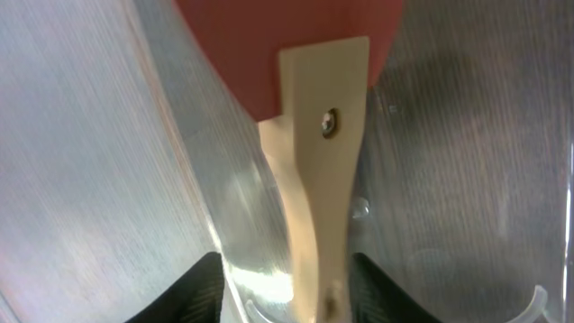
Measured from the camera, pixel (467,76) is 11.3 cm away.
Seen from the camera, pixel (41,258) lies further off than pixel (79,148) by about 3.7 cm.
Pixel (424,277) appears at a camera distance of 14.5 cm.
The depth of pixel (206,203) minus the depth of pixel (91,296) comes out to -4.5 cm.
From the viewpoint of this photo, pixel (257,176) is 14.6 cm away.
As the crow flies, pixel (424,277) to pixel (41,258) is 24.5 cm.
